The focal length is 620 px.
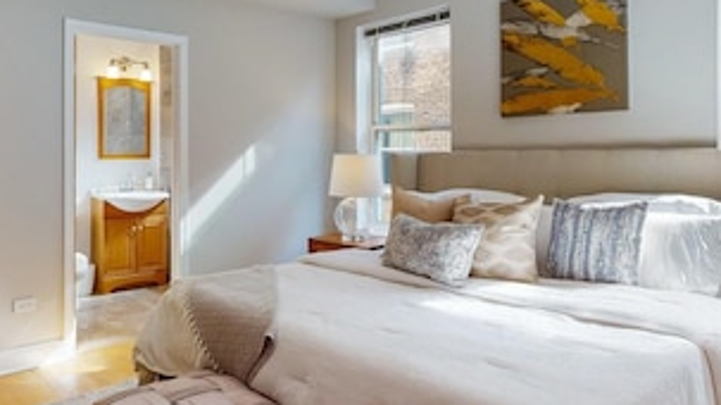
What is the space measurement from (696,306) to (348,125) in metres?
3.21

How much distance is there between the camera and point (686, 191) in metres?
3.18

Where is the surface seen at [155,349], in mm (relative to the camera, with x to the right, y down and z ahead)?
(-916, 640, 2748)

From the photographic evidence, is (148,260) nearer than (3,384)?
No

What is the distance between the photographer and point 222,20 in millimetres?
4386

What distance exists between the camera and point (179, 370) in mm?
2614

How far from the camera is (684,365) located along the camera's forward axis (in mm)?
1899

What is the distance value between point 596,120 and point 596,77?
24 cm

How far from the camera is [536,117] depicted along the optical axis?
3.88 meters

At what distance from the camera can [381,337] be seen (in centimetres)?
206

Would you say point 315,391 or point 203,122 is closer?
point 315,391

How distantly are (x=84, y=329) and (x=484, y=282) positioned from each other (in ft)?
9.63

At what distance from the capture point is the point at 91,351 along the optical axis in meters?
3.91

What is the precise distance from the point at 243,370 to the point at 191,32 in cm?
278

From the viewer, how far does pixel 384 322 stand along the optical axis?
2208 mm

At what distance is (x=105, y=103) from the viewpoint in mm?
5668

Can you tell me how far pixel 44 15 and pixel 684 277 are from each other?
3.61 m

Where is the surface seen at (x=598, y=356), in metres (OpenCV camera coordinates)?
(0.68, 0.43, 1.89)

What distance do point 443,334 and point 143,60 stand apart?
490cm

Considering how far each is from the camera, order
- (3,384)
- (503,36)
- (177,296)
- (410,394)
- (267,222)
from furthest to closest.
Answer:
(267,222), (503,36), (3,384), (177,296), (410,394)

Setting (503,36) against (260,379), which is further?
(503,36)

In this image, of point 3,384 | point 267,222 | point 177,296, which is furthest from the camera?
point 267,222

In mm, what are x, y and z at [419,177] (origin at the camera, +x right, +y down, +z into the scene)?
(411, -195, 4492)
